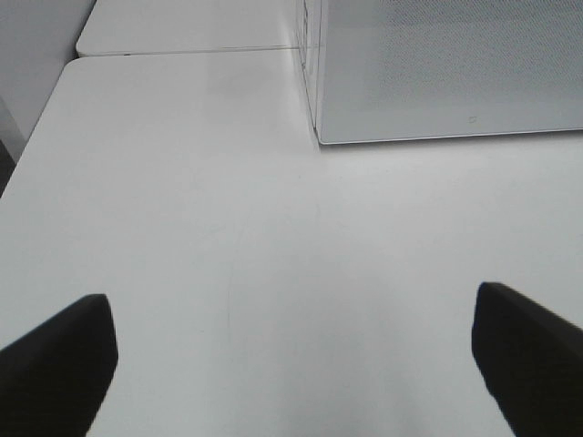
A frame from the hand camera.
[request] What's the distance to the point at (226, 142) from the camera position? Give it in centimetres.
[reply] 54.0
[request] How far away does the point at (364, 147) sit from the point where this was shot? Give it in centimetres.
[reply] 52.9
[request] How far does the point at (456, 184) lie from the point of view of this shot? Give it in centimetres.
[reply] 48.5
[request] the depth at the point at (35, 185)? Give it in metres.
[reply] 0.495
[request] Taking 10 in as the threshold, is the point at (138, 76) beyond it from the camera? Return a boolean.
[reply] True
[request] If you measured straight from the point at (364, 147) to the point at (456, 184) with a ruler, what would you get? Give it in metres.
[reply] 0.111
